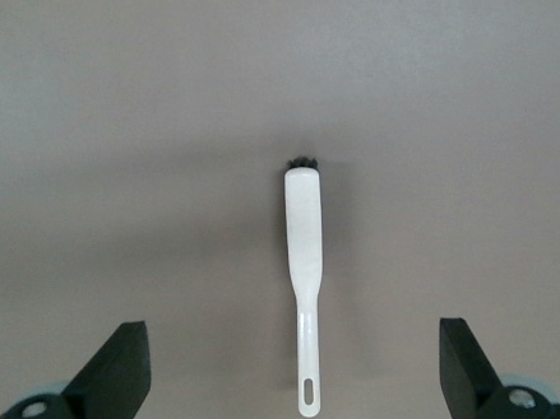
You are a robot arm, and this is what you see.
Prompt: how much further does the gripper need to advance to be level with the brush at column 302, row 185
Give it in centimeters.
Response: 38.4 cm.

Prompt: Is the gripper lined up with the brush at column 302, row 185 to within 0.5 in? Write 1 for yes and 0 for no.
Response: 0

